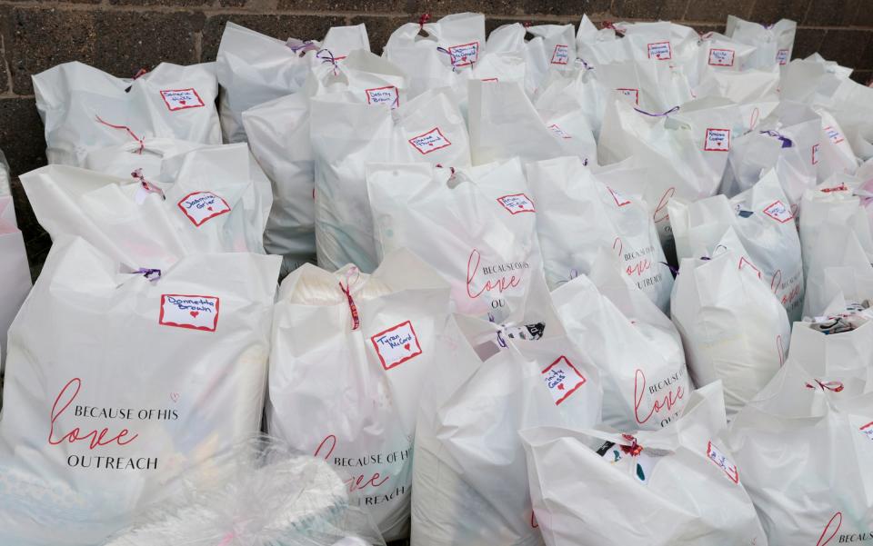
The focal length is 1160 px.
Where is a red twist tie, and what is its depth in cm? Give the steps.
Position in the image: (349, 295)
Edges: (349, 270), (355, 329)
Apparent size = sqrt((355 - 349)**2 + (329 - 270)**2) = 59 px
Actual size ~ 9.1 cm
Depth = focal length * actual size / apparent size = 1160 * 9.1 / 59 = 178.9 cm
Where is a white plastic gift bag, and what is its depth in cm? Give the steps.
Position in the image: (357, 373)
Edges: (355, 267), (390, 540)
Apparent size = sqrt((390 - 355)**2 + (540 - 267)**2) = 275 px
Actual size ~ 41.9 cm
Depth = focal length * actual size / apparent size = 1160 * 41.9 / 275 = 176.7 cm
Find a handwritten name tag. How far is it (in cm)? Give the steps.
Position in the image: (189, 312)
Edges: (161, 308), (217, 314)
Apparent size = sqrt((217 - 161)**2 + (314 - 308)**2) = 56 px
Actual size ~ 8.2 cm
Depth = focal length * actual size / apparent size = 1160 * 8.2 / 56 = 169.9 cm
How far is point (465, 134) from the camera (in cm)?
224.5
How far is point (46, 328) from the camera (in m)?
1.630
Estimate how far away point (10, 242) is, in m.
1.769
